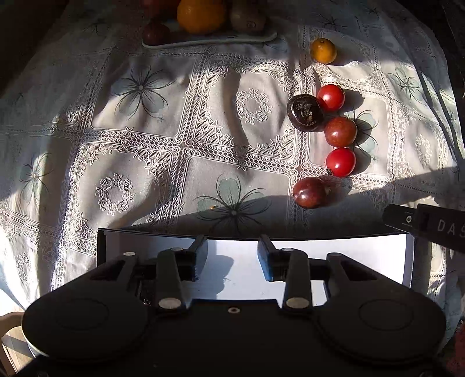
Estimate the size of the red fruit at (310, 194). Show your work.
True size: about 3.3 cm
Opposite edges: (305, 177), (314, 208)
Apparent size = sqrt((314 - 305)^2 + (208 - 177)^2) = 32 px
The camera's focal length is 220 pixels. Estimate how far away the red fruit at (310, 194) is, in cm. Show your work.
Distance = focal length * true size / apparent size = 220 * 3.3 / 32 = 22.7 cm
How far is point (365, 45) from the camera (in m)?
0.26
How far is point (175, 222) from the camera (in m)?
0.22
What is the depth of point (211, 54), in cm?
23.2
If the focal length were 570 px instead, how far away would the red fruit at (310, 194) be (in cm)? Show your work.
Distance = focal length * true size / apparent size = 570 * 3.3 / 32 = 58.8 cm
